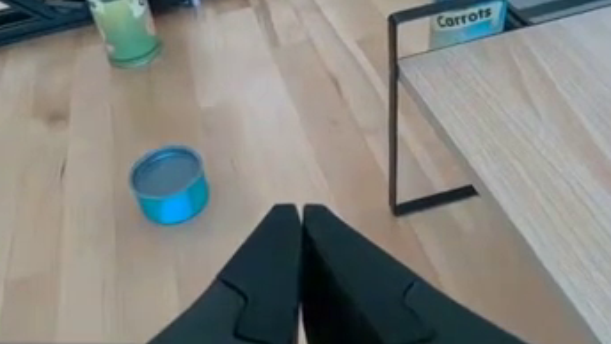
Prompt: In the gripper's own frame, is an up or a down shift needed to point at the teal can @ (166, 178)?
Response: down

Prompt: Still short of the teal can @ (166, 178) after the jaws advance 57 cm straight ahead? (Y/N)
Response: N

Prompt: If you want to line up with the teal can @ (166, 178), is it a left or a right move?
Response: left

